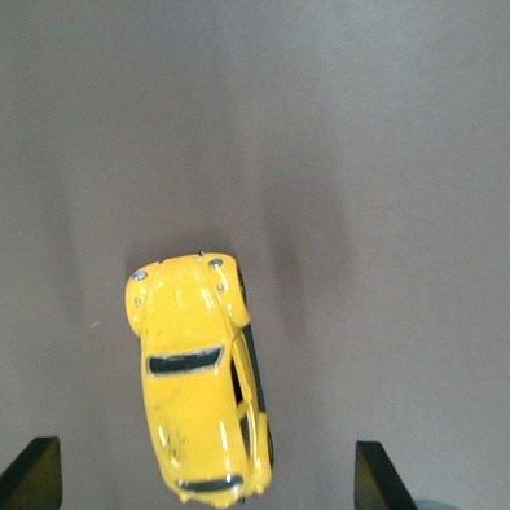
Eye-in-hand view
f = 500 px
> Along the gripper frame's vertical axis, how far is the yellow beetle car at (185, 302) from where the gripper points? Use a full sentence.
For the arm to point straight at the yellow beetle car at (185, 302), its up/down shift in the tool frame is 4.4 cm up.
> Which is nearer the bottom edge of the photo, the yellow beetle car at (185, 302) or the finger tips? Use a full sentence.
The finger tips are nearer the bottom of the photo than the yellow beetle car at (185, 302).
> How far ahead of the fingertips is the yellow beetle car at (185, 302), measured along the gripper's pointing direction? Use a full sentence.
Projected onto the approach axis, the distance from the fingertips to the yellow beetle car at (185, 302) comes to 2.8 cm.
